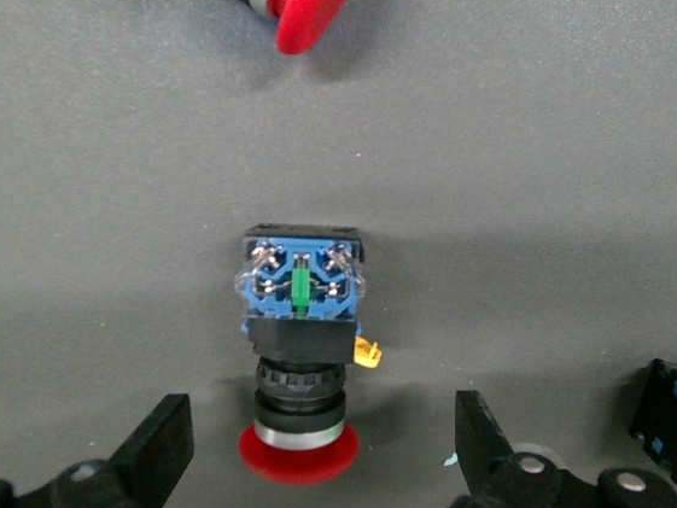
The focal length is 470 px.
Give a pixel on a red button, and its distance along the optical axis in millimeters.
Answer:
[301,327], 138 millimeters

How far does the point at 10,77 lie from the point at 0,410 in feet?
0.38

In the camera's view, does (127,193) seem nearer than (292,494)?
Yes

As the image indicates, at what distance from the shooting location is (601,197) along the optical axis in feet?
0.51

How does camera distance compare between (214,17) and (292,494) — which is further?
(292,494)

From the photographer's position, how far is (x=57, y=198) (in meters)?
0.16

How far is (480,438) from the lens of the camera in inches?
4.76

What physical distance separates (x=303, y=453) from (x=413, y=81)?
0.397 feet

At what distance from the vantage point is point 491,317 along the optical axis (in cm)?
16.4

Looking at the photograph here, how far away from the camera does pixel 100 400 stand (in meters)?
0.17

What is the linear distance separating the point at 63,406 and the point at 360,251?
4.89 inches

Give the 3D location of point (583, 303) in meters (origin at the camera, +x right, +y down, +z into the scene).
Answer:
(0.087, 0.018, 0.162)

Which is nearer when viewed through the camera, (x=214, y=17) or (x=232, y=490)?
(x=214, y=17)

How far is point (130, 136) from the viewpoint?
0.498 feet

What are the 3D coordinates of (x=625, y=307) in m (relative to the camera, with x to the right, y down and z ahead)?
(0.102, 0.019, 0.162)

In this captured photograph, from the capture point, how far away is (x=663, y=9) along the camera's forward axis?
0.463 feet

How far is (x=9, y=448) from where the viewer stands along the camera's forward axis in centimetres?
17.7
